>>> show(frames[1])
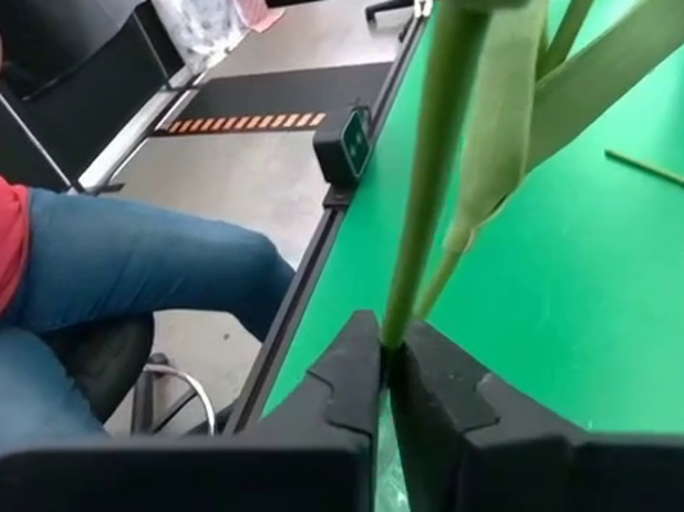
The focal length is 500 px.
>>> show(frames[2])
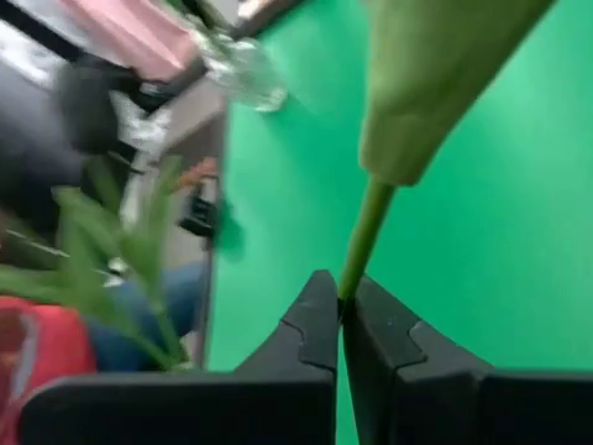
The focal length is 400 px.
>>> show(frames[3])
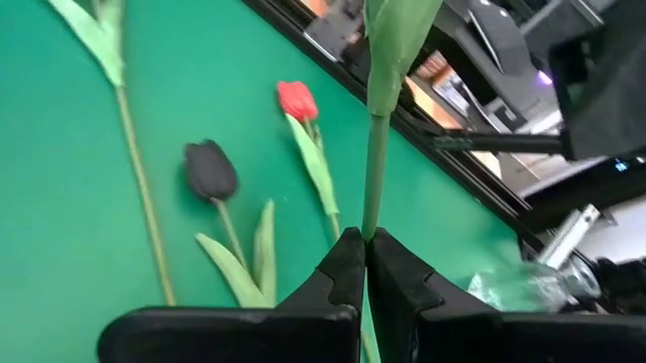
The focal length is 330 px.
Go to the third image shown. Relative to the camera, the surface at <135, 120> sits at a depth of 24 cm.
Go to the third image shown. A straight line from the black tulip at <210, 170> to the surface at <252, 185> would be 5 cm long.
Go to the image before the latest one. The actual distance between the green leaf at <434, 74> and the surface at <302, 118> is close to 50 cm.
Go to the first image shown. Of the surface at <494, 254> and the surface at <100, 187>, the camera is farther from the surface at <100, 187>.
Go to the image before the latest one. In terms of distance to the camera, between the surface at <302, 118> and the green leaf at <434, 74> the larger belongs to the surface at <302, 118>.
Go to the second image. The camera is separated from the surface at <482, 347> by 28 cm.
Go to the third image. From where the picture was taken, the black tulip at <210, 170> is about 22 cm away.
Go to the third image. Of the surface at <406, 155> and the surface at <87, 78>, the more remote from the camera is the surface at <406, 155>.
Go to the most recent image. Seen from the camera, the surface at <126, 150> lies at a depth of 22 cm.
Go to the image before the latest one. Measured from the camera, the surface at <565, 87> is 33 cm away.
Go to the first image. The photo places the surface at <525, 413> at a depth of 6 cm.
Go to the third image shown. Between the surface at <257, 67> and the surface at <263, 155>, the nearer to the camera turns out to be the surface at <263, 155>.
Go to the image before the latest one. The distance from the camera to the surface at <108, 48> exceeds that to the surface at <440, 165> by 258 cm.
